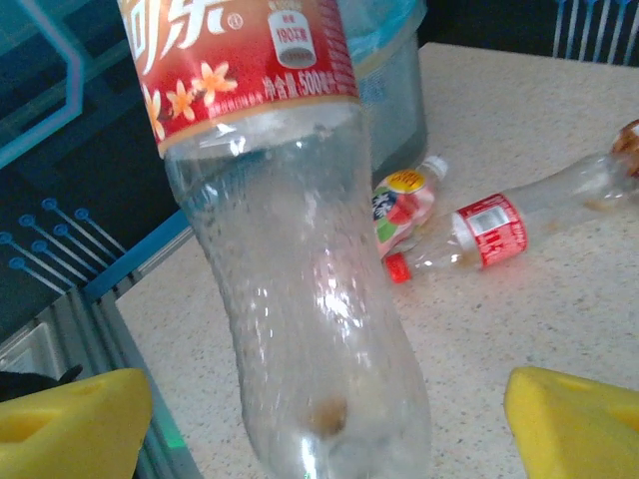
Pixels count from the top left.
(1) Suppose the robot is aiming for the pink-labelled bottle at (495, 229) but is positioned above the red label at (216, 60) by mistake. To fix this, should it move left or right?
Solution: Right.
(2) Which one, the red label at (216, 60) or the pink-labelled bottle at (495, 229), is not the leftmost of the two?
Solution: The pink-labelled bottle.
